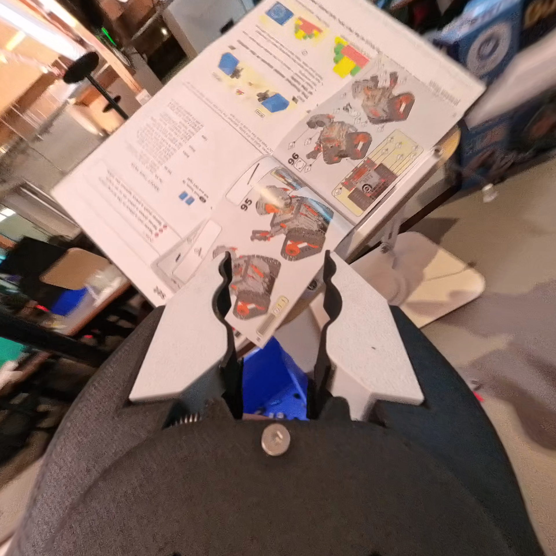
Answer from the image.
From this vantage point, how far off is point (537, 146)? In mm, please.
I'd say 361 millimetres.
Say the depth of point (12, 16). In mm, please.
Somewhere near 2386 millimetres.
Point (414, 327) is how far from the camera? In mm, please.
Point (414, 327) sits about 81 millimetres away.
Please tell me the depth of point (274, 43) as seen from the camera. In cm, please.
28.7 centimetres.
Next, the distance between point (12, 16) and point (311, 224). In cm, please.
Best guess: 437.6 centimetres.
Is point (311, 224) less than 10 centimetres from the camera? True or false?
False.
